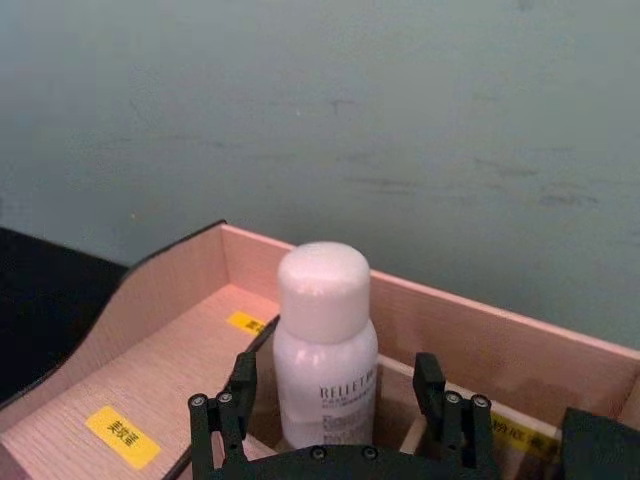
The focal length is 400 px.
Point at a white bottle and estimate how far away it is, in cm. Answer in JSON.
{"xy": [325, 340], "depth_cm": 14.5}
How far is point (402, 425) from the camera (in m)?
0.200
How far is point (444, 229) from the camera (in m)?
0.302
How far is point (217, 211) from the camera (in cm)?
40.6
